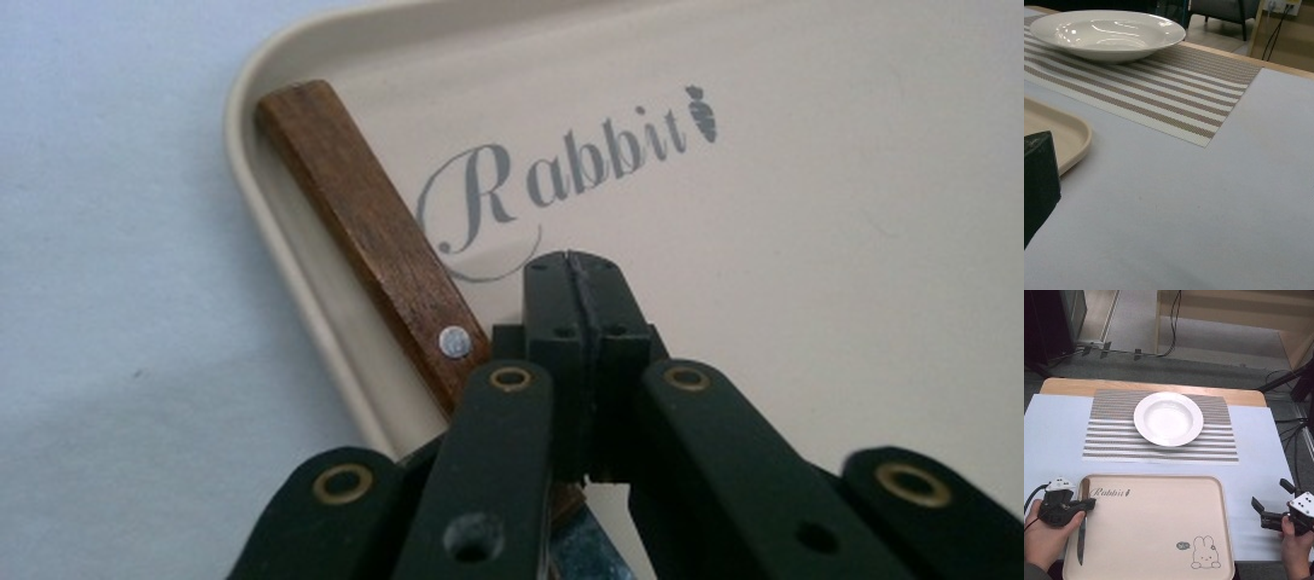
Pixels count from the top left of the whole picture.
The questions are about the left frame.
Looking at this photo, what's the depth of the brown wooden handle @ (359, 213)?
Options: 49 mm | 24 mm | 100 mm
-> 100 mm
Identify the one closer to the camera: point (902, 392) or point (59, 95).
Options: point (59, 95) | point (902, 392)
-> point (59, 95)
Point (515, 300) is how far from the camera?
Options: 80 mm | 115 mm
-> 115 mm
For this image, determine the depth of point (65, 64).
Options: 59 mm | 108 mm
-> 108 mm
